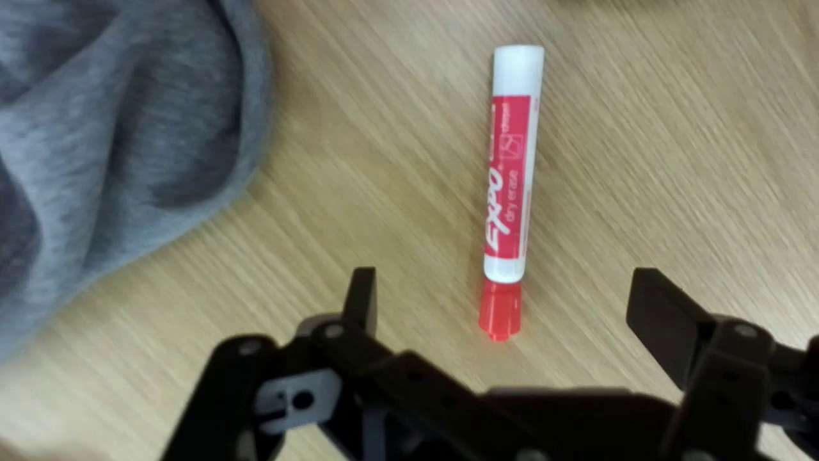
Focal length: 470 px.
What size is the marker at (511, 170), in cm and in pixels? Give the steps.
True size ≈ 11.9 cm
Edges: (499, 341), (520, 45)
Size in pixels = √((520 - 499)² + (341 - 45)²) = 297 px
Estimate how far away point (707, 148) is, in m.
0.191
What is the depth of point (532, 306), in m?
0.209
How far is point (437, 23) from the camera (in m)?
0.182
